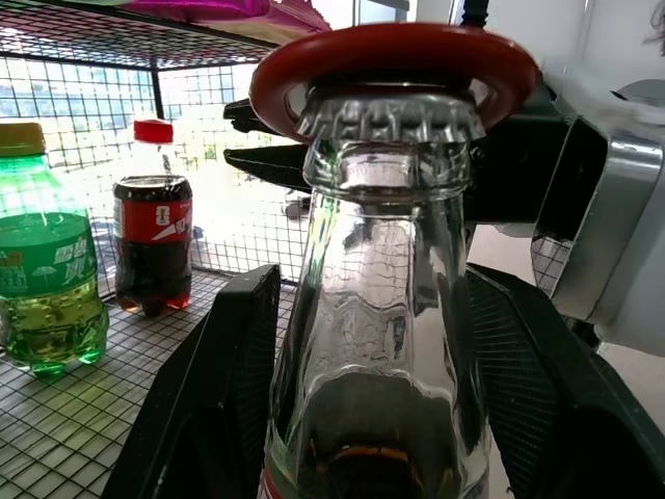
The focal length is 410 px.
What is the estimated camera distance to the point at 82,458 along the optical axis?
203 mm

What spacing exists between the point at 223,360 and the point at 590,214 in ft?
0.25

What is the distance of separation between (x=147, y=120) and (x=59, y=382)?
18.2cm

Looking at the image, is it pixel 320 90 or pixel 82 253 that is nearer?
pixel 320 90

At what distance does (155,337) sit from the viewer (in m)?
0.31

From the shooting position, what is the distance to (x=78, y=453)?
20.6 centimetres

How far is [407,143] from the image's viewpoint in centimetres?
6.7

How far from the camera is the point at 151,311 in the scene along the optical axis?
1.101 feet

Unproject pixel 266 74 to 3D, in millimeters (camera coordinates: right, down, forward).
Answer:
(-10, -28, 65)

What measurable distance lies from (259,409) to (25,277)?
0.22 meters

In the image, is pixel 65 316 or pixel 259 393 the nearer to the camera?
pixel 259 393

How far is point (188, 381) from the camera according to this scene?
0.06m

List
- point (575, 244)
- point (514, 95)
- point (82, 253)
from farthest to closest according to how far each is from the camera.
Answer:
1. point (82, 253)
2. point (575, 244)
3. point (514, 95)

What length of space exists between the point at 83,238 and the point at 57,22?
11.6 cm

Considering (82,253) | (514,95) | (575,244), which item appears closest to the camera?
(514,95)

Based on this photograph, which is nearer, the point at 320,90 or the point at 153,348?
the point at 320,90

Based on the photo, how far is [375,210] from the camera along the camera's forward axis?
0.245ft

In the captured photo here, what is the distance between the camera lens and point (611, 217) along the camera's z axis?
0.08 m

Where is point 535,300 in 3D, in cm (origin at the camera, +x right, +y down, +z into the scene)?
(3.6, 0.9, 7.4)

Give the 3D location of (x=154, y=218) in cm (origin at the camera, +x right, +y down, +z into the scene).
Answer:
(-13.2, -2.5, 30.9)

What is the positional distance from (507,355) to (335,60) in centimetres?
5.6

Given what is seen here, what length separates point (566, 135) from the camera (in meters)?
0.10

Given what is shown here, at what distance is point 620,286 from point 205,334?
8.3 cm
